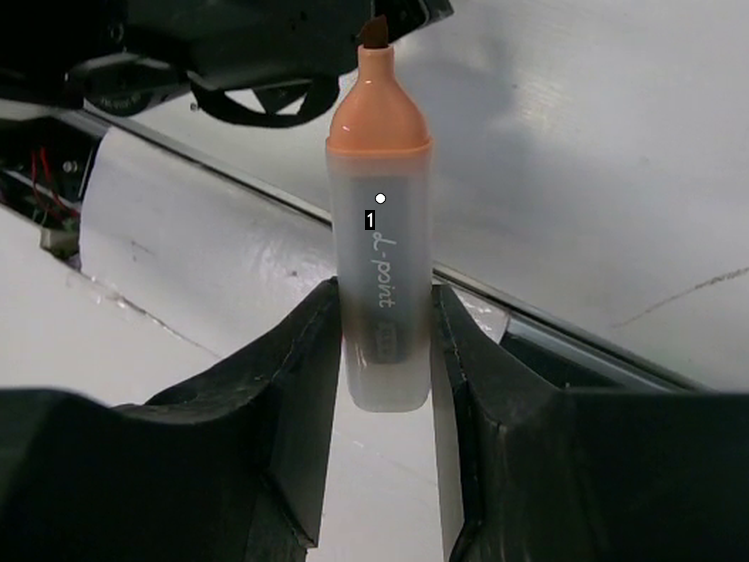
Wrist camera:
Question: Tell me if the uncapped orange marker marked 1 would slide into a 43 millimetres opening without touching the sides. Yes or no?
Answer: yes

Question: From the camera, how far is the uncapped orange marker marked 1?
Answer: 120 millimetres

